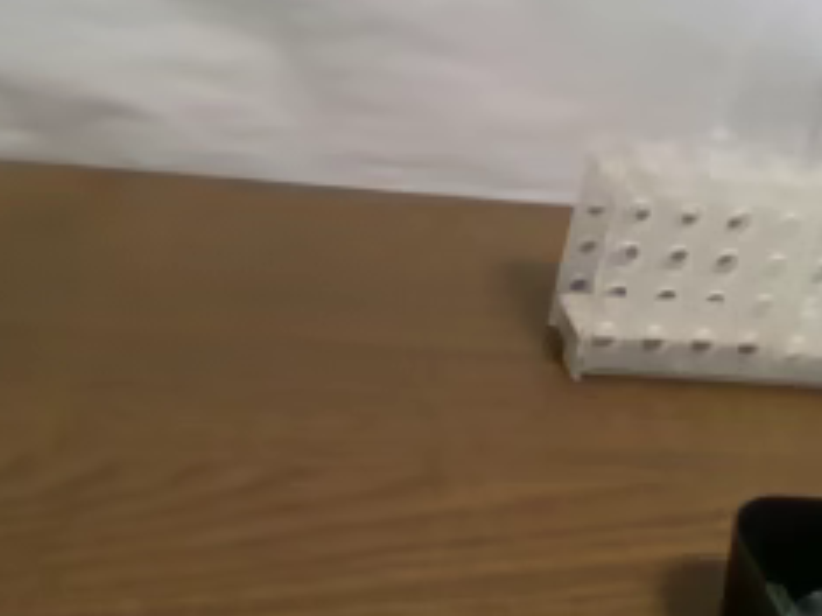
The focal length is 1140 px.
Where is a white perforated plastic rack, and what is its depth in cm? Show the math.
Position in the image: (778, 267)
Edges: (778, 384), (792, 154)
Size in pixels = sqrt((792 - 778)^2 + (384 - 154)^2) = 230 px
Physical size ≈ 10.2 cm
Depth = focal length * physical size / size in pixels = 1140 * 10.2 / 230 = 50.6 cm
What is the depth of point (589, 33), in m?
0.607
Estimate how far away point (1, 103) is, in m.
0.596
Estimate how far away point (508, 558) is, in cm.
38.5
